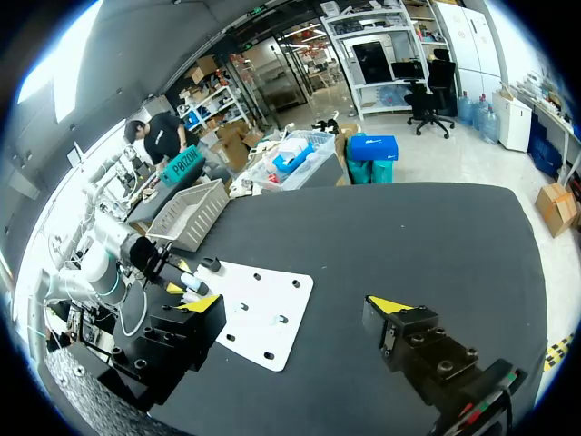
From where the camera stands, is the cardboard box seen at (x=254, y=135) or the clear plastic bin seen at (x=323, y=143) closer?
clear plastic bin
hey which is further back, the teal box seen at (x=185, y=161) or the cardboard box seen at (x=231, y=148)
cardboard box
